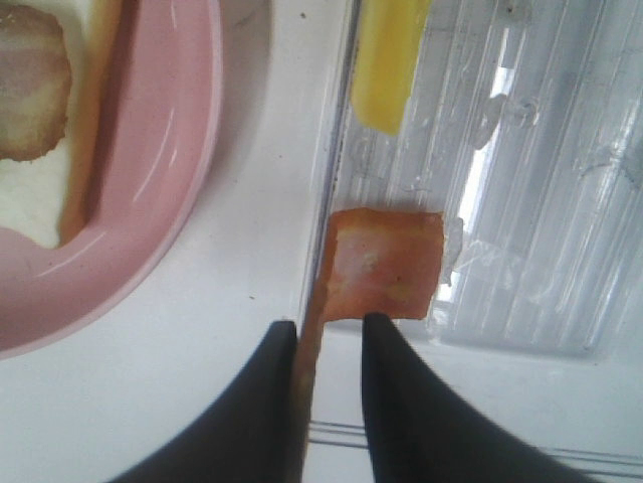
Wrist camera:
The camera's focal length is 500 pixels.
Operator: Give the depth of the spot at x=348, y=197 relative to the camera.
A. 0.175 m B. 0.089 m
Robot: A.
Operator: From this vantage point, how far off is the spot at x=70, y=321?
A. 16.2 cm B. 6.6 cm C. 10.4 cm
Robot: A.
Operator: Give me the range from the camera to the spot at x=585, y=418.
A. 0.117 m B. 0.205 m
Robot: B.
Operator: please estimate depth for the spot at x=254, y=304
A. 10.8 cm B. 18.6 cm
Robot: B.
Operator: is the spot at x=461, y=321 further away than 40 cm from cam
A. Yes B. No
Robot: B.
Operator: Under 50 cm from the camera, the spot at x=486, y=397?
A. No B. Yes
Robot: B.
